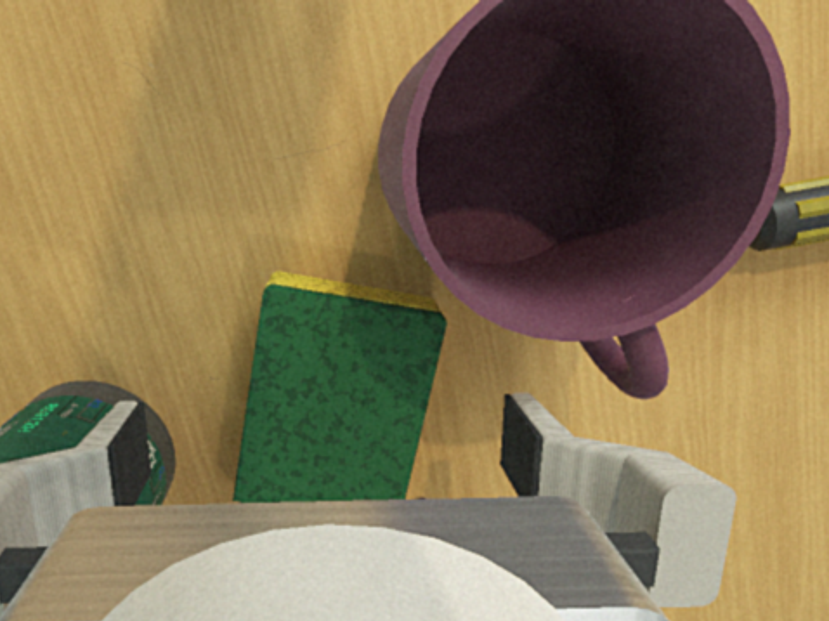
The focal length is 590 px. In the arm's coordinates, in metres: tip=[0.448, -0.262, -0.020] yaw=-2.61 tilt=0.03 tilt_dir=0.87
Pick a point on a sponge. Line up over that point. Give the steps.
Sponge: at (337, 391)
Going straight down, the gripper lands at: (327, 378)
Offset right in the picture ~ 0.003 m
Offset up in the picture ~ -0.005 m
Picture right, in the arm's axes = (cos(yaw), sin(yaw)) = (cos(-2.61), sin(-2.61)) = (-0.862, -0.507)
Picture up, in the arm's axes = (-sin(yaw), cos(yaw)) = (0.507, -0.862)
Move = offset right * picture right + offset up * picture up = 0.003 * (-0.862, -0.507) + (-0.005) * (0.507, -0.862) = (-0.005, 0.003) m
Goal = tip + move = (0.448, -0.262) + (-0.005, 0.003) = (0.443, -0.259) m
Length of the move = sqrt((-0.005)**2 + 0.003**2) = 0.006 m
Lined up to begin with (within 0.02 m)? 0.006 < 0.02, so yes
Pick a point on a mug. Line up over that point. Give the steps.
Mug: at (590, 165)
Going straight down, the gripper lands at: (327, 378)
Offset right in the picture ~ 0.093 m
Offset up in the picture ~ 0.069 m
Picture right, in the arm's axes = (cos(yaw), sin(yaw)) = (cos(-2.61), sin(-2.61)) = (-0.862, -0.507)
Picture up, in the arm's axes = (-sin(yaw), cos(yaw)) = (0.507, -0.862)
Move = offset right * picture right + offset up * picture up = 0.093 * (-0.862, -0.507) + 0.069 * (0.507, -0.862) = (-0.045, -0.107) m
Goal = tip + move = (0.448, -0.262) + (-0.045, -0.107) = (0.403, -0.369) m
Length of the move = sqrt((-0.045)**2 + (-0.107)**2) = 0.116 m
Lined up to begin with (within 0.02 m)? 0.116 >= 0.02, so no
